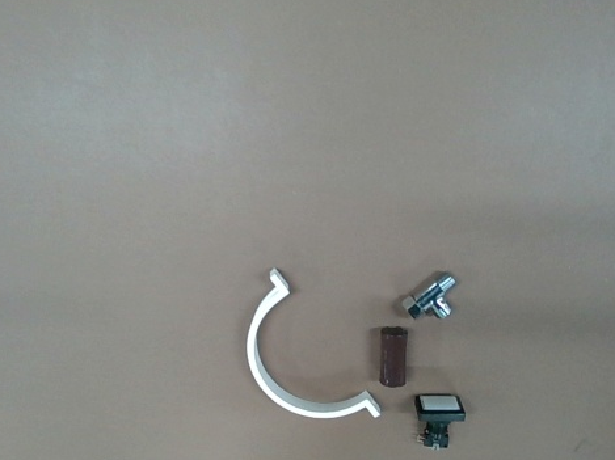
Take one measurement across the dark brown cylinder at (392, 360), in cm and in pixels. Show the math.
Actual size ~ 6.4 cm
Opposite edges: (392, 387), (394, 328)
Apparent size = sqrt((394 - 392)**2 + (387 - 328)**2) = 59 px
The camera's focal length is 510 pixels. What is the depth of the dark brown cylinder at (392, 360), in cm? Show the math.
Depth = focal length * actual size / apparent size = 510 * 6.4 / 59 = 55.3 cm
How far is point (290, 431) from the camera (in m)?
0.602
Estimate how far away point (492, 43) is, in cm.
47.9
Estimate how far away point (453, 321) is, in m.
0.557
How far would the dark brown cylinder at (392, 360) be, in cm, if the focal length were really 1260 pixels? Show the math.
Depth = focal length * actual size / apparent size = 1260 * 6.4 / 59 = 136.7 cm
